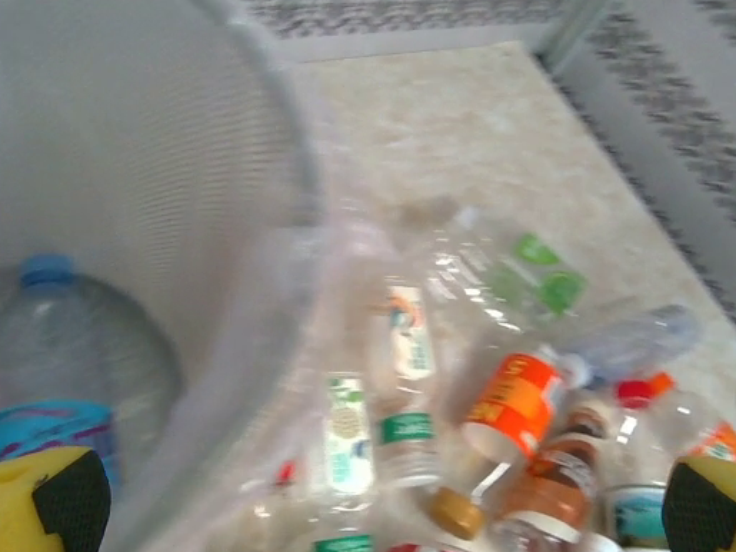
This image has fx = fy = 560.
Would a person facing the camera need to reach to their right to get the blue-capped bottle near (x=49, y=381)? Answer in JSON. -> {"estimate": "yes"}
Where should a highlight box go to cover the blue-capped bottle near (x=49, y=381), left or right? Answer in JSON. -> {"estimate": "left"}
